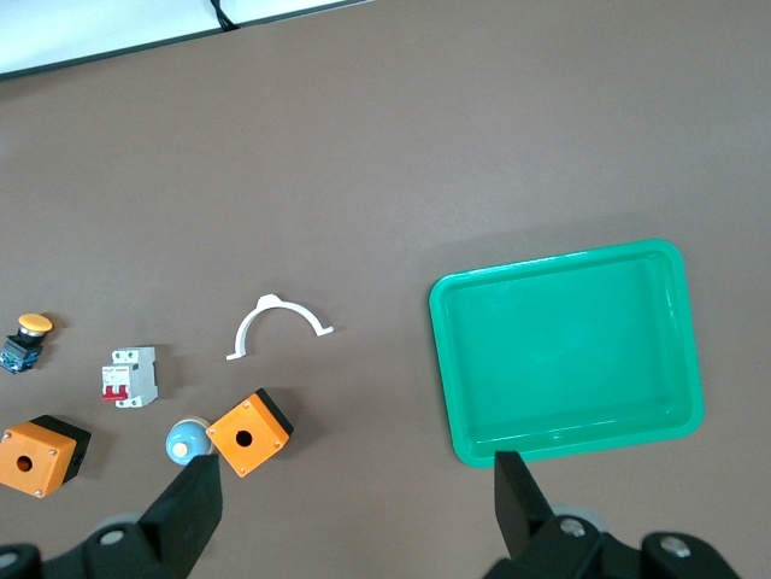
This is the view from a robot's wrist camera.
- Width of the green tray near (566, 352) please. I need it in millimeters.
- Maybe 330 mm.
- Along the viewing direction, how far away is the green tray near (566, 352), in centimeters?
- 63.5 cm, roughly.
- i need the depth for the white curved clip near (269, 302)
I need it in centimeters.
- It's about 63.3 cm away.
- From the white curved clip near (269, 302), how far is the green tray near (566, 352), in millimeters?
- I get 411 mm.
